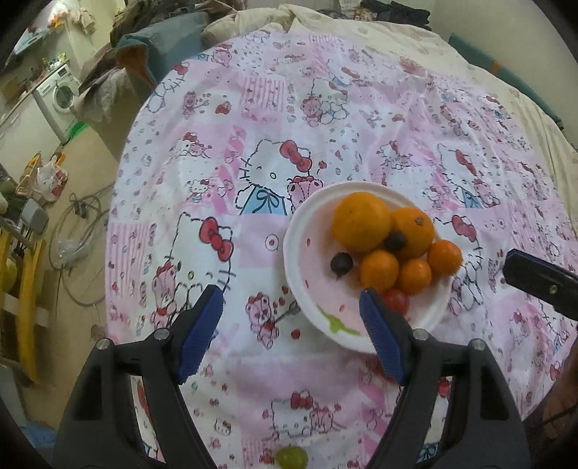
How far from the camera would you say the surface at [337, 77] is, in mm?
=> Depth: 400mm.
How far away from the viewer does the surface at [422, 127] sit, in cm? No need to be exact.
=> It's about 35cm away.
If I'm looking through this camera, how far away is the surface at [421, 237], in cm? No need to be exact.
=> Somewhere near 20cm.
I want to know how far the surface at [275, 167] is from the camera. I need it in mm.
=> About 278mm from the camera.
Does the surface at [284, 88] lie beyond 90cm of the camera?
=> No
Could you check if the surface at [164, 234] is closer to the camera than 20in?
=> Yes
